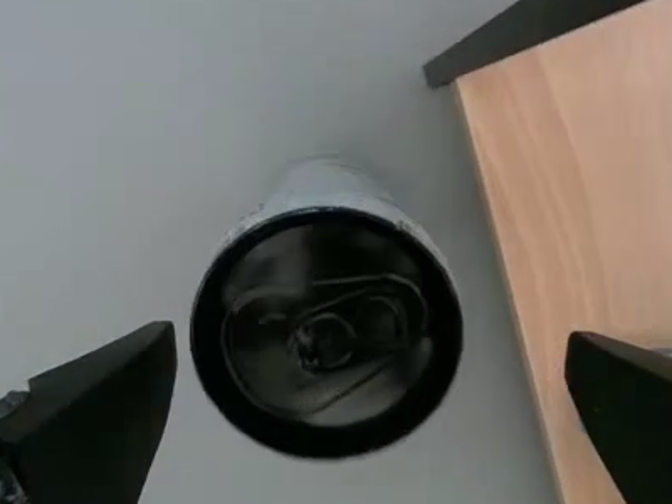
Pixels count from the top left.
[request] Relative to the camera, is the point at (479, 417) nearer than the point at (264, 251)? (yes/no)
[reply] no
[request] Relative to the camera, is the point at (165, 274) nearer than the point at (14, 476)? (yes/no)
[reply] no
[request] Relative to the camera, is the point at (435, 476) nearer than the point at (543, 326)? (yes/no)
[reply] no
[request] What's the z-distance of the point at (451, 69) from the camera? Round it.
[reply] Approximately 20 cm.
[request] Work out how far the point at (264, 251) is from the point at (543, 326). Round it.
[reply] Roughly 15 cm.
